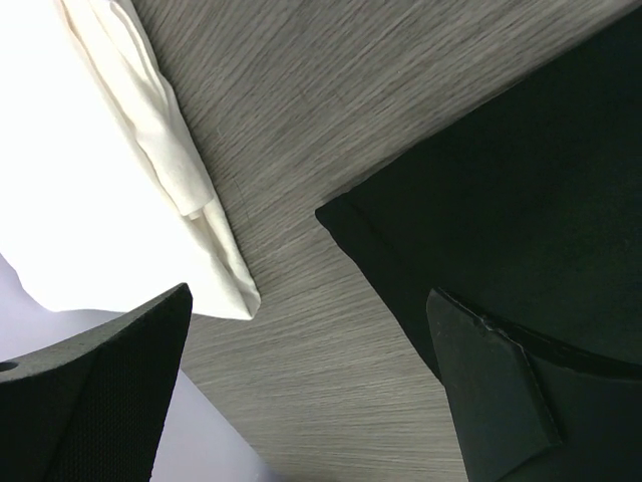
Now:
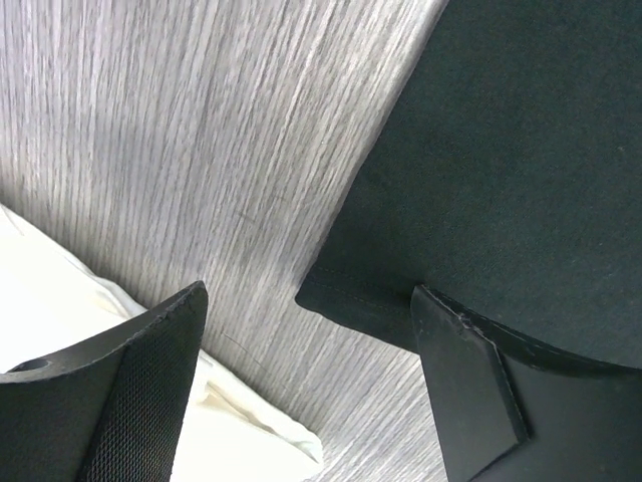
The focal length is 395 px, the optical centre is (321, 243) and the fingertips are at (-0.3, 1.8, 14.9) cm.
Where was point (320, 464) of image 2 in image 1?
[251, 319]
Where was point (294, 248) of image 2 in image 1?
[326, 145]
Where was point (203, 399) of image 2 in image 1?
[192, 217]
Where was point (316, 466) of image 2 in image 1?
[248, 316]
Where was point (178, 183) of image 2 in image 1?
[265, 34]
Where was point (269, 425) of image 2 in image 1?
[231, 267]
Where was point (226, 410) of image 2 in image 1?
[204, 236]
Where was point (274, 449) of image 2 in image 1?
[224, 287]
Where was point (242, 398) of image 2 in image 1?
[222, 235]
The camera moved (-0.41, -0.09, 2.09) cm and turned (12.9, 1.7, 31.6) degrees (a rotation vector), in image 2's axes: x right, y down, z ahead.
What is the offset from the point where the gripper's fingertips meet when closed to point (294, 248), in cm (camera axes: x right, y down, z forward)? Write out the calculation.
Match in image 1: (326, 145)
Lens distortion: small
Corrected for the turn = (326, 145) rotated by (-12.9, -1.7, -31.6) degrees = (288, 246)
Disparity in x = 288 − 294 = -6 px, too small to triangulate
Depth ≈ 15.0 cm
Right of the camera = (x − centre x) × depth ÷ focal length = (294 − 321) × 15.0 ÷ 395 = -1.0 cm
Down from the camera = (y − centre y) × depth ÷ focal length = (248 − 243) × 15.0 ÷ 395 = 0.2 cm
Offset = (right, down, depth) − fingertips = (-1.0, 0.2, 15.0) − (-0.3, 1.8, 14.9) = (-0.7, -1.6, 0.1) cm
Would the fingertips close on that exact spot? maybe
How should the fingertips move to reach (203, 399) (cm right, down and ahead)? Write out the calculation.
Match in image 1: (192, 217)
Lens distortion: small
Corrected for the turn = (192, 217) rotated by (-12.9, -1.7, -31.6) degrees = (206, 381)
Disparity in y = 381 − 399 = -18 px
Pixels from centre = 381 − 243 = 138 px
Depth = (focal length × move down − pixels from centre × move ahead) ÷ disparity = (395 × (-0.09) − 138 × 2.09) ÷ (-18) = (-35.55 − 288.42) ÷ (-18) = -323.97 ÷ (-18) = 18.0 cm
Right of the camera ≈ -5.5 cm
Down from the camera ≈ 7.2 cm
Offset = (right, down, depth) − fingertips = (-5.5, 7.2, 18.0) − (-0.3, 1.8, 14.9) = (-5.2, 5.4, 3.1) cm
Would the fingertips close on that exact spot? no
